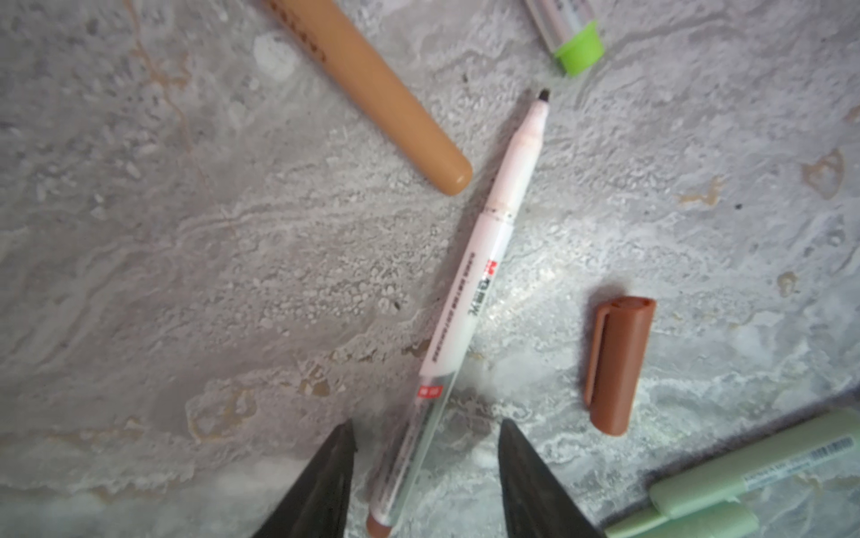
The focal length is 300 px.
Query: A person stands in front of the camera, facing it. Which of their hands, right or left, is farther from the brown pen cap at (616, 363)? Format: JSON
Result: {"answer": "right"}
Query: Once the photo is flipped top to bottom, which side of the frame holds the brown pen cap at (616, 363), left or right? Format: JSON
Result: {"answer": "right"}
